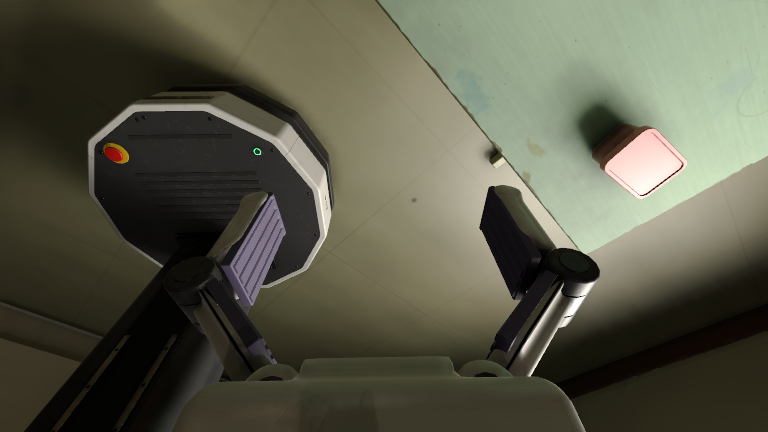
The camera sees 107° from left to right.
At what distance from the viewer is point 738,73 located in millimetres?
369

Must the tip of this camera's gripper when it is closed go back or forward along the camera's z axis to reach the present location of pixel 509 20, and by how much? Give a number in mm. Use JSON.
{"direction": "forward", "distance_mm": 193}

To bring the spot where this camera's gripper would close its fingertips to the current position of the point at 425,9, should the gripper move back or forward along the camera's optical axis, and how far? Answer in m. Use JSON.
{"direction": "forward", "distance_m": 0.185}

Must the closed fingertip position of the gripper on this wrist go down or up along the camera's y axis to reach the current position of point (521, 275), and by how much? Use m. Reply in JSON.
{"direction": "down", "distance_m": 0.024}

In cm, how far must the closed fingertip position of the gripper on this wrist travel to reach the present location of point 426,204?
90.2

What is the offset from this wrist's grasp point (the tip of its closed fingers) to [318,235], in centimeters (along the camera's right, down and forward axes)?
(-17.5, 5.6, 63.2)

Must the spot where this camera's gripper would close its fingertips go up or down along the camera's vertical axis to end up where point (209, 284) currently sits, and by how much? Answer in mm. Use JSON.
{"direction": "down", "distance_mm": 24}

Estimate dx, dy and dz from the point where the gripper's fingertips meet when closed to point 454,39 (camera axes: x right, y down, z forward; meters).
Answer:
(0.085, -0.207, 0.203)

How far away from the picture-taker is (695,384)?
1.439 metres

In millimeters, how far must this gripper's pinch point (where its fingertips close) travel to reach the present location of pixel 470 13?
312

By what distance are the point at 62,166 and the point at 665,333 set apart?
274.2cm

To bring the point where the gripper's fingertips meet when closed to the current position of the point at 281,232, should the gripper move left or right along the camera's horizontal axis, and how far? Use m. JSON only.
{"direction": "left", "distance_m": 0.048}

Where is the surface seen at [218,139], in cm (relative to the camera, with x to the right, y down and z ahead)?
(-35.4, -16.4, 61.1)

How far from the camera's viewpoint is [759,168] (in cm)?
97.3

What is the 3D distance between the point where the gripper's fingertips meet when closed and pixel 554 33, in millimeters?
357

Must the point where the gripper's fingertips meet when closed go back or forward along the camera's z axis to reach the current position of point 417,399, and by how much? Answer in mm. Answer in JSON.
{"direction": "back", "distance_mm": 87}

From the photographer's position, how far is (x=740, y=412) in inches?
51.07

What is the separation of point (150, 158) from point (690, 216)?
1748 millimetres

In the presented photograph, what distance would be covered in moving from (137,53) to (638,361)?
2592mm

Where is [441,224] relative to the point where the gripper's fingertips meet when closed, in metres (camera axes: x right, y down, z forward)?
(0.219, 0.035, 0.942)
